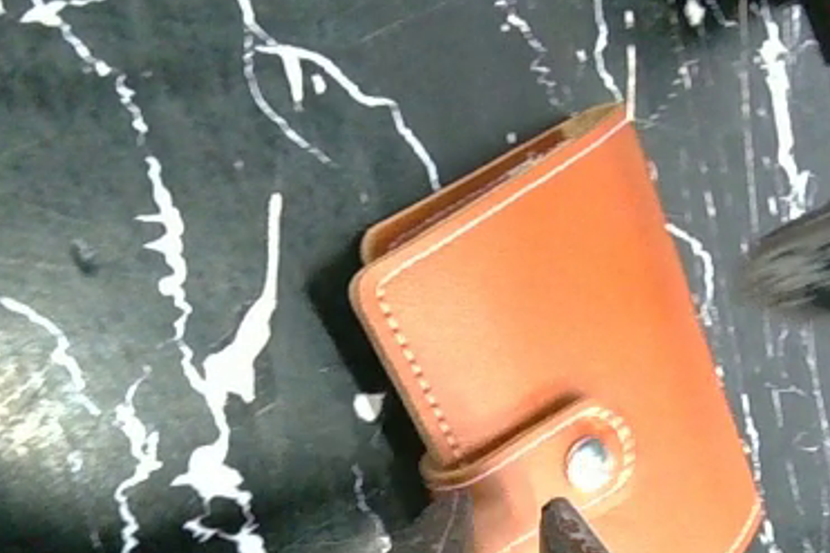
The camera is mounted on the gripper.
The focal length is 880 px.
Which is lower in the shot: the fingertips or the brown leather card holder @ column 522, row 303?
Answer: the fingertips
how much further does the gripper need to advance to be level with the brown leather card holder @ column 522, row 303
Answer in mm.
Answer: ~34 millimetres
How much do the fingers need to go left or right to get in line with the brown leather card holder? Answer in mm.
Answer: right by 3 millimetres
